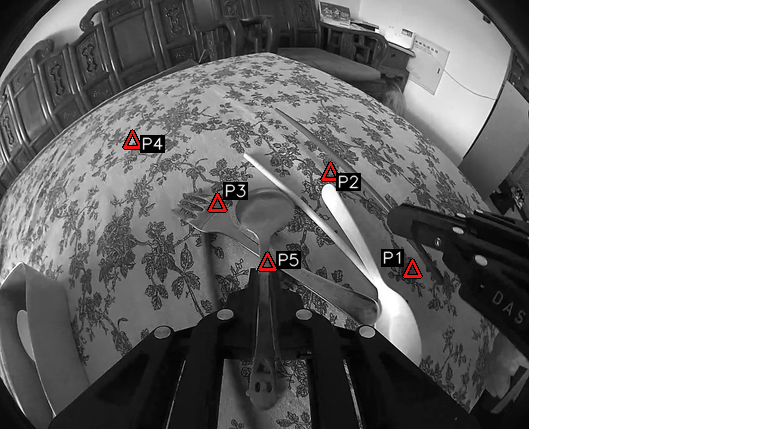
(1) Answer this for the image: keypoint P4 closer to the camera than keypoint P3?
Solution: no
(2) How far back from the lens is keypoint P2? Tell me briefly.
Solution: From the viewpoint of this photo, keypoint P2 is 17.9 cm away.
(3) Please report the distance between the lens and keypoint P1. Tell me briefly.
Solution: From where the picture was taken, keypoint P1 is about 12.9 cm away.
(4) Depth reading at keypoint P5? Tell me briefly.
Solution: The range from the camera to keypoint P5 is 12.9 cm.
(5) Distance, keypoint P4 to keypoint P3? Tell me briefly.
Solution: Keypoint P4 and keypoint P3 sit about 18.6 cm from each other.
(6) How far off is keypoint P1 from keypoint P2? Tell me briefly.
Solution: A string stretched from keypoint P2 to keypoint P1 would measure 11.4 cm.
